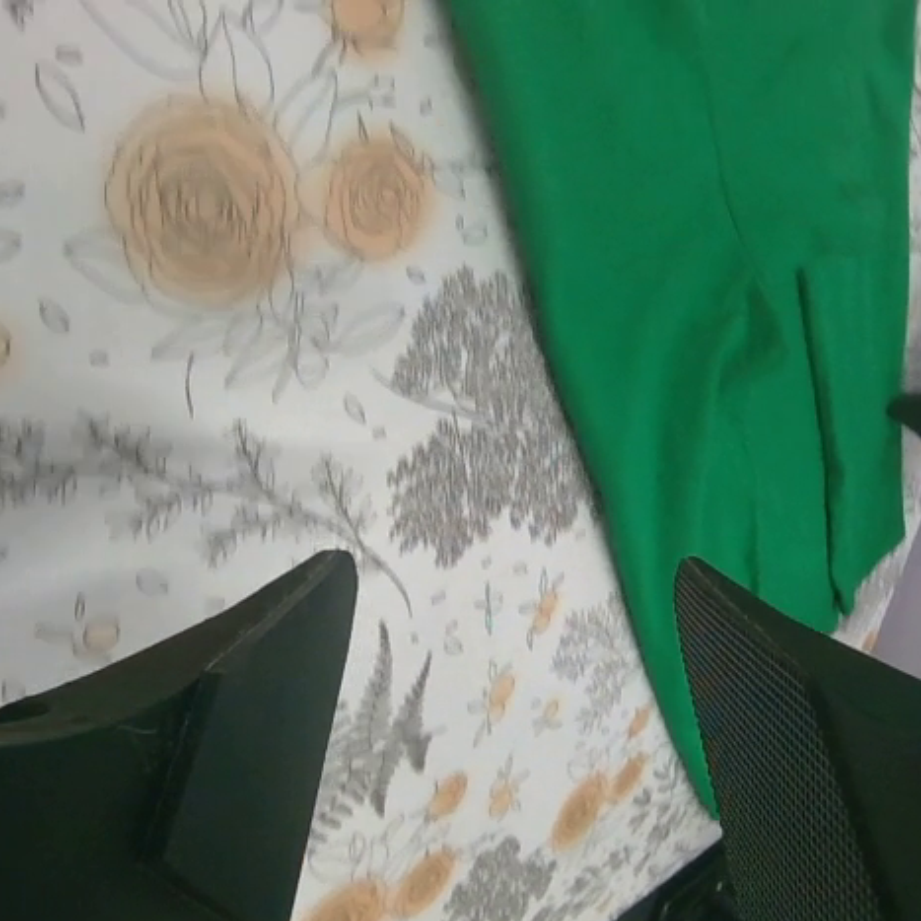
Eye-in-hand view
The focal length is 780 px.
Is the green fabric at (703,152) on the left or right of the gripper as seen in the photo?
right
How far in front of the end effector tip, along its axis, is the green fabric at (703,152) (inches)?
6.5
